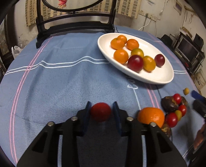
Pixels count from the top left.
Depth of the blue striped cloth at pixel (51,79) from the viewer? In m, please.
approximately 0.142 meters
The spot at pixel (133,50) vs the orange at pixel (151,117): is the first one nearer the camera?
nope
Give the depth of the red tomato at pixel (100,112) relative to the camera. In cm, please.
approximately 9.9 centimeters
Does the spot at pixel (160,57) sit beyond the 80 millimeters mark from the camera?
yep
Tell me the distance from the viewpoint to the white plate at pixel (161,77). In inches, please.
approximately 7.0 inches
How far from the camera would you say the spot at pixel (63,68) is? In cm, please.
approximately 16.3 centimeters
